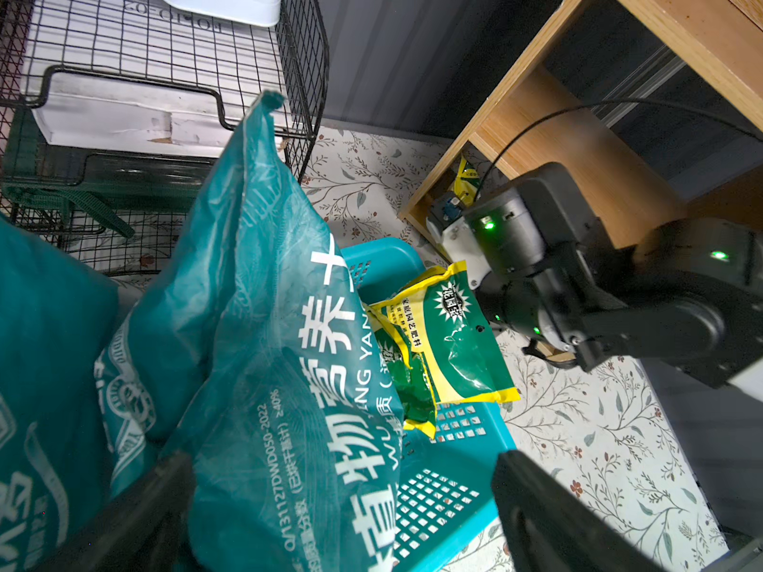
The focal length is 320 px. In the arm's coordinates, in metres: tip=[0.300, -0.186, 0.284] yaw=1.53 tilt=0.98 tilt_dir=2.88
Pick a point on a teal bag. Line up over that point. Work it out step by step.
Teal bag: at (239, 306)
Spot straight below the gripper: (307, 465)
Offset right in the picture ≈ -0.035 m
Offset up in the picture ≈ 0.052 m
Picture right, in the arm's axes = (cos(yaw), sin(yaw)) = (cos(1.53), sin(1.53)) = (0.041, 0.999)
Picture up, in the arm's axes = (-sin(yaw), cos(yaw)) = (-0.999, 0.041)
Move = offset right × picture right + offset up × picture up = -0.035 × (0.041, 0.999) + 0.052 × (-0.999, 0.041) = (-0.053, -0.033) m
New position = tip + move = (0.300, -0.186) + (-0.053, -0.033) = (0.247, -0.219) m
Distance to move = √((-0.053)² + (-0.033)²) = 0.062 m
Lined up before the move (within 0.02 m)? 0.062 ≥ 0.02, so no
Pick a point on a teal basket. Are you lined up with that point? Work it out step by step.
Teal basket: at (446, 503)
Spot straight below the gripper: (307, 465)
Offset right in the picture ≈ 0.168 m
Offset up in the picture ≈ -0.031 m
Picture right, in the arm's axes = (cos(yaw), sin(yaw)) = (cos(1.53), sin(1.53)) = (0.041, 0.999)
Picture up, in the arm's axes = (-sin(yaw), cos(yaw)) = (-0.999, 0.041)
Move = offset right × picture right + offset up × picture up = 0.168 × (0.041, 0.999) + (-0.031) × (-0.999, 0.041) = (0.038, 0.167) m
New position = tip + move = (0.300, -0.186) + (0.038, 0.167) = (0.338, -0.019) m
Distance to move = √(0.038² + 0.167²) = 0.171 m
Lined up (within 0.02 m)? 0.171 ≥ 0.02, so no
